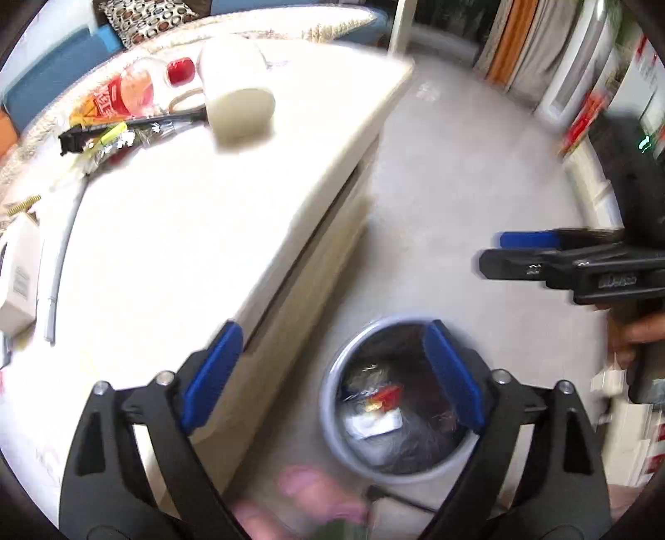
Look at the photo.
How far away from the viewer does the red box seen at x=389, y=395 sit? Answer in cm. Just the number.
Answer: 43.9
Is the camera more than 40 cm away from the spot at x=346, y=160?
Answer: No.
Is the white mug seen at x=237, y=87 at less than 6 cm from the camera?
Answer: No.
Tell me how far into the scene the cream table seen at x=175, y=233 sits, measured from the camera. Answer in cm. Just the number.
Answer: 13.4
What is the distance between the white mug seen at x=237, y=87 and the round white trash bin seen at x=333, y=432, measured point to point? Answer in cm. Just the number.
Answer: 34.3
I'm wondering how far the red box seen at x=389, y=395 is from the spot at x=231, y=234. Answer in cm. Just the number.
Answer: 44.2
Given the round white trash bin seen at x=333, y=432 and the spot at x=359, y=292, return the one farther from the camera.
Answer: spot at x=359, y=292
